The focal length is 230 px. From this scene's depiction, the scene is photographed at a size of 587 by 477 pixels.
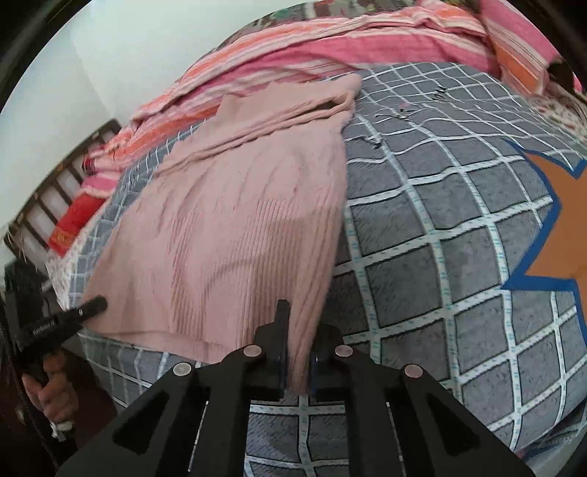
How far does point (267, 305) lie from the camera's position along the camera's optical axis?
121mm

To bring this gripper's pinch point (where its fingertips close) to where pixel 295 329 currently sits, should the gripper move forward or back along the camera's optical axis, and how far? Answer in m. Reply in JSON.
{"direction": "back", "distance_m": 0.041}

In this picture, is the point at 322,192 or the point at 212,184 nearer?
the point at 322,192

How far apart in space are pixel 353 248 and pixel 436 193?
62 millimetres

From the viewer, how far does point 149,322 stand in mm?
166

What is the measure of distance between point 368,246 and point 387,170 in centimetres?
5.7

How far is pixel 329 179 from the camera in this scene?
130 millimetres

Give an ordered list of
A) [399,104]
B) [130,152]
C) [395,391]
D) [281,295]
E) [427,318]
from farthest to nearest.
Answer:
[130,152] > [399,104] > [281,295] > [427,318] > [395,391]

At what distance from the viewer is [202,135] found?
15.94 inches

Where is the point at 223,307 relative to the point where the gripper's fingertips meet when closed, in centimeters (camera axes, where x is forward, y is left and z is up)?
(0.3, 4.7, 0.1)

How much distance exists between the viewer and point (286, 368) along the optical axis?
0.08 metres

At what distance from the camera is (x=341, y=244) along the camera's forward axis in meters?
0.12

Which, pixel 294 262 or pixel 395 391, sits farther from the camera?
pixel 294 262

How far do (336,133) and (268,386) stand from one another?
19.6cm

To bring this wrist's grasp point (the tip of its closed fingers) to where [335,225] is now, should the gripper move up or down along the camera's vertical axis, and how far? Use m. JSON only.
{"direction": "up", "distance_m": 0.048}

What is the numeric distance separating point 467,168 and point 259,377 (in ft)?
0.54

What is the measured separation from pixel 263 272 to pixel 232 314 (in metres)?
0.03

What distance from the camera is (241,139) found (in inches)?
10.98

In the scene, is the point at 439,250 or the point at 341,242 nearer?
the point at 439,250

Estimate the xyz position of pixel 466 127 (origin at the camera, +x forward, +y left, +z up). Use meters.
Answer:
(0.136, -0.150, 0.109)

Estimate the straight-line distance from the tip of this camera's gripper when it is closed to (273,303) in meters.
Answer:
0.02

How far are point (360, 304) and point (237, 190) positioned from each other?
0.13m

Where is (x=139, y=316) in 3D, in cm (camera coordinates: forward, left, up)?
(17.4, 15.4, -6.4)

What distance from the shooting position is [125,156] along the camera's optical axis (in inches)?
24.98

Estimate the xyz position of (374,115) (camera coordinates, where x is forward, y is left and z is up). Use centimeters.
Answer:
(20.9, -8.6, 15.0)

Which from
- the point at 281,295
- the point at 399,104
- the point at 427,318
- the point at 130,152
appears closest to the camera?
the point at 427,318

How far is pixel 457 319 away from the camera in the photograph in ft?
0.28
